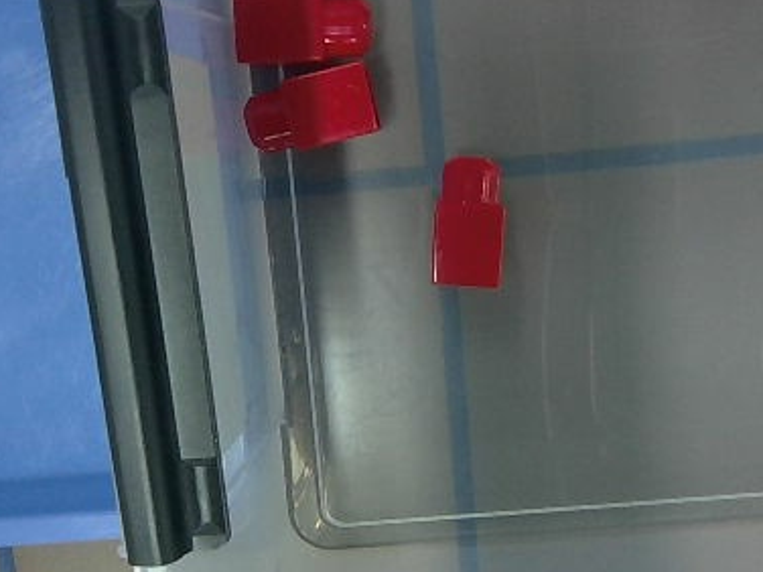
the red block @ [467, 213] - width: 0.03 m
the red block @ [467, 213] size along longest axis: 0.06 m
